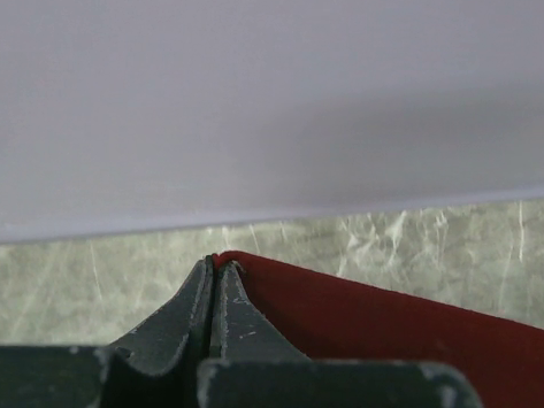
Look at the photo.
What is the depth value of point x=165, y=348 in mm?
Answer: The camera is 76 mm from point x=165, y=348.
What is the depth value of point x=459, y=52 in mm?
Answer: The camera is 253 mm from point x=459, y=52.
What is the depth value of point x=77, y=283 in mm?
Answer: The camera is 261 mm from point x=77, y=283.
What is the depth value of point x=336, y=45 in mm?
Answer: The camera is 244 mm from point x=336, y=45.
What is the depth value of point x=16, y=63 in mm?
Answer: The camera is 229 mm from point x=16, y=63.
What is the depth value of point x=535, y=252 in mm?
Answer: The camera is 262 mm from point x=535, y=252.
